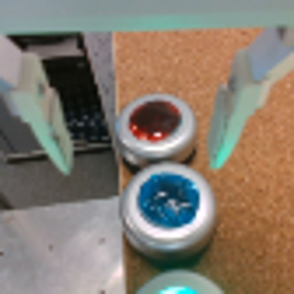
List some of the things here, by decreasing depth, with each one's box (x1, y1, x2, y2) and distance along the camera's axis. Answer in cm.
1. black keyboard: [46, 56, 108, 144], 190.5 cm
2. silver jar with red top: [116, 94, 196, 168], 29.1 cm
3. silver jar with blue top: [122, 161, 217, 259], 24.5 cm

